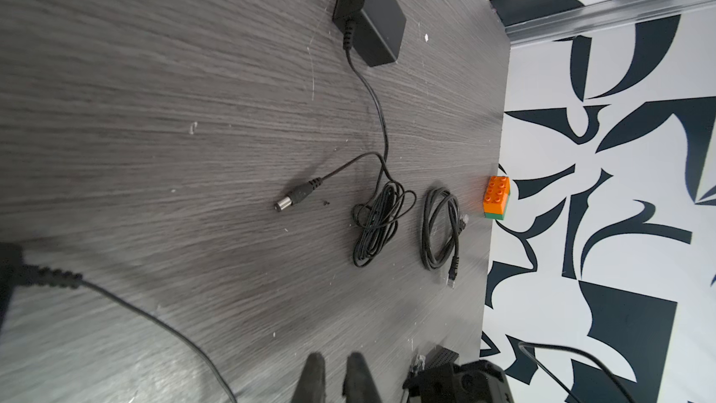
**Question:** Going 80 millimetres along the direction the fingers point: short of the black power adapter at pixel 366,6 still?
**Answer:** Yes.

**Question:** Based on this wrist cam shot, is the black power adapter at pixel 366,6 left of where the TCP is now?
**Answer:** No.

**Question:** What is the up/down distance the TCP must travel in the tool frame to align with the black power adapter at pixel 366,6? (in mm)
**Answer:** Up by 114 millimetres.

